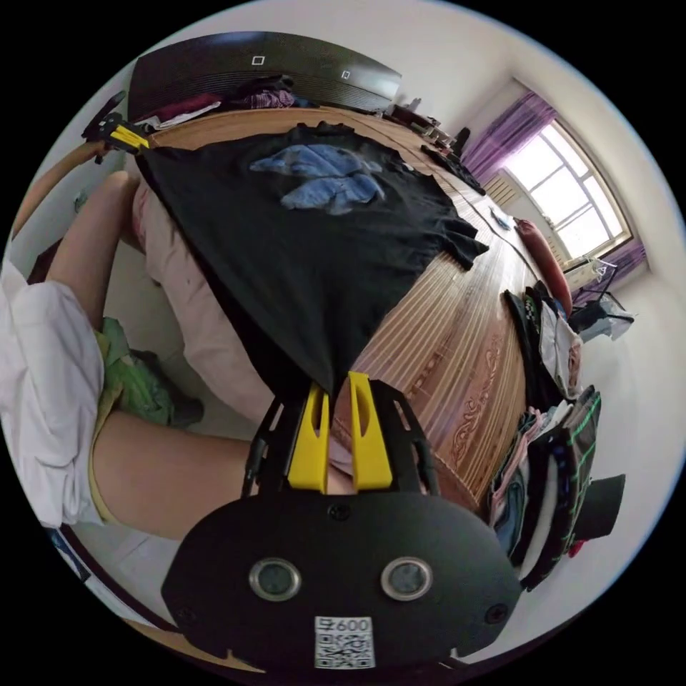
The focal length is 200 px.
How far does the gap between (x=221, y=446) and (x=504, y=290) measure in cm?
76.0

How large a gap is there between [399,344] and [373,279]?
116mm

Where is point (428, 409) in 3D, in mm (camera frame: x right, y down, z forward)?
(126, 83, 266)

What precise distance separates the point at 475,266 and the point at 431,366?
39.8 centimetres

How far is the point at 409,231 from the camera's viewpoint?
16.20 inches

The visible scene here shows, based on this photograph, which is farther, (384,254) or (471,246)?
(471,246)

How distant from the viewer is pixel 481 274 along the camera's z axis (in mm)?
471

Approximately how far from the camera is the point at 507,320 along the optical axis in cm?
42.4

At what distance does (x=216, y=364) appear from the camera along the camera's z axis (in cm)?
25.8

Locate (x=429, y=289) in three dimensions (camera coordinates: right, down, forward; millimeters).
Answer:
(176, -123, 369)

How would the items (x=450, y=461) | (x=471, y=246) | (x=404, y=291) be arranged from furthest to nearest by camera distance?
(x=471, y=246) > (x=404, y=291) > (x=450, y=461)

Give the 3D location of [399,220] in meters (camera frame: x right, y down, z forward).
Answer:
(0.142, -0.313, 0.417)

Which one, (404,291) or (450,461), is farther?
(404,291)

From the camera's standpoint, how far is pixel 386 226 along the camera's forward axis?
0.388m

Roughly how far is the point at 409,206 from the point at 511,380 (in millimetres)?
520

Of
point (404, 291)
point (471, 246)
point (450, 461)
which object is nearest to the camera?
point (450, 461)

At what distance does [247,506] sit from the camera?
0.043m

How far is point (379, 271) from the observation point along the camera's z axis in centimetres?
32.9

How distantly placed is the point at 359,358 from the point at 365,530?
0.235m

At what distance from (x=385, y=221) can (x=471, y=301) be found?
0.266 meters

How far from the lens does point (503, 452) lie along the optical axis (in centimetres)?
29.0

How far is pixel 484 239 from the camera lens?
598 millimetres

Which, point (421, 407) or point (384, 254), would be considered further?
point (384, 254)
